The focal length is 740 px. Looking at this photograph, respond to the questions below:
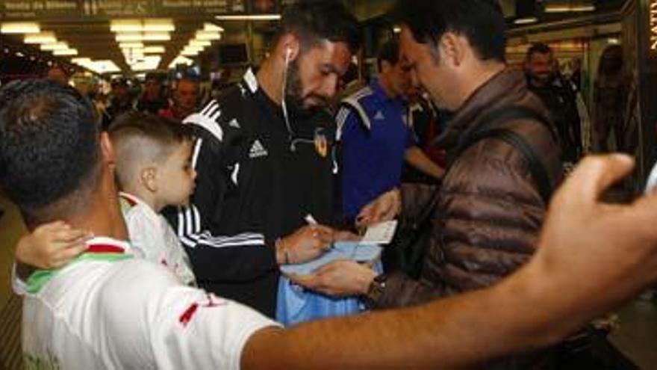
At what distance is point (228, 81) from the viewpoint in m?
12.0

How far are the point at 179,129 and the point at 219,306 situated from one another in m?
1.62

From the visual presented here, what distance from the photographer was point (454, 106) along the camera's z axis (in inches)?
84.2

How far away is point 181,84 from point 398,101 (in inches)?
103

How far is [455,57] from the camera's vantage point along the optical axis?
2.06 m

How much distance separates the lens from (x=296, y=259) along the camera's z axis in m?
2.46

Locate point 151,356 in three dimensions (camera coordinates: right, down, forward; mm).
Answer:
(-250, 243, 1055)

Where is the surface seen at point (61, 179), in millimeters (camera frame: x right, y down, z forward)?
(-463, -10, 1291)

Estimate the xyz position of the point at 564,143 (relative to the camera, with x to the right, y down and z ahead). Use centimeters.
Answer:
(194, -34, 612)

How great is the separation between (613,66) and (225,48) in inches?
352

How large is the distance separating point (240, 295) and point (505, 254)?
3.92 ft

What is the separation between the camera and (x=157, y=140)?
2.54m

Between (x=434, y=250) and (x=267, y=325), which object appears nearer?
(x=267, y=325)

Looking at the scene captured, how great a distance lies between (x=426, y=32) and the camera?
209 centimetres

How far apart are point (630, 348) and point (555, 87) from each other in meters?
2.83

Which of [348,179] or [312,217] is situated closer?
[312,217]

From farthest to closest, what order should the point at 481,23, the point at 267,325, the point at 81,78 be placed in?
the point at 81,78 > the point at 481,23 > the point at 267,325

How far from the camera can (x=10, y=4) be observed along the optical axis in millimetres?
12570

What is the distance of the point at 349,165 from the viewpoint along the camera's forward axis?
4.60 meters

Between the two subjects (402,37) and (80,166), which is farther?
(402,37)

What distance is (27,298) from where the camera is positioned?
1389mm

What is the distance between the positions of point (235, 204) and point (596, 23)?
426 inches

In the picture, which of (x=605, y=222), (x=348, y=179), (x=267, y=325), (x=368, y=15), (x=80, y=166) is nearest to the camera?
(x=605, y=222)
